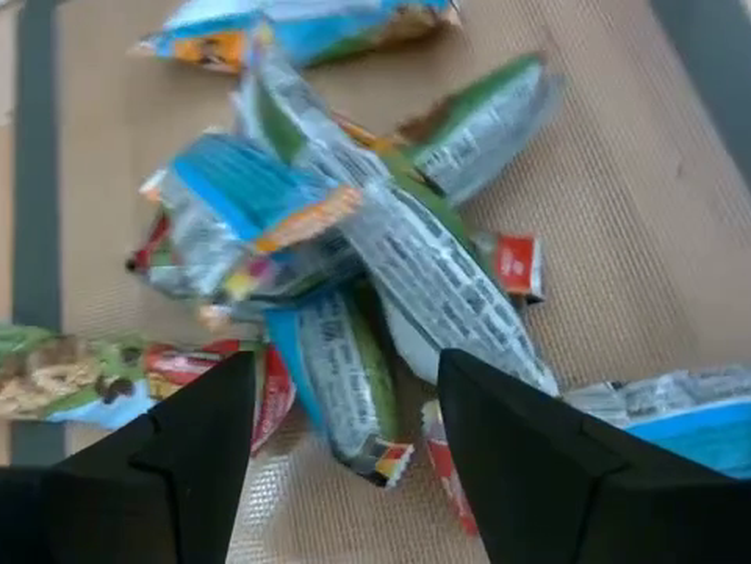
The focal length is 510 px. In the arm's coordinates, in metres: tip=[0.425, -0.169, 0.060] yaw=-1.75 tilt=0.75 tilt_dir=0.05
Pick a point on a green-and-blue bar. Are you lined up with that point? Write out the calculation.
Green-and-blue bar: pixel (338, 376)
Where the gripper would land, going straight down: (366, 397)
Error right in the picture ≈ -0.007 m
Error up in the picture ≈ 0.007 m
Picture right, in the arm's axes = (cos(yaw), sin(yaw)) = (cos(-1.75), sin(-1.75)) = (-0.178, -0.984)
Picture up, in the arm's axes = (-sin(yaw), cos(yaw)) = (0.984, -0.178)
Move = error right * picture right + error up * picture up = -0.007 * (-0.178, -0.984) + 0.007 * (0.984, -0.178) = (0.008, 0.006) m
Target = tip + move = (0.425, -0.169) + (0.008, 0.006) = (0.433, -0.163) m
Distance to move = sqrt(0.008^2 + 0.006^2) = 0.010 m
Lined up (within 0.02 m)? 0.010 < 0.02, so yes
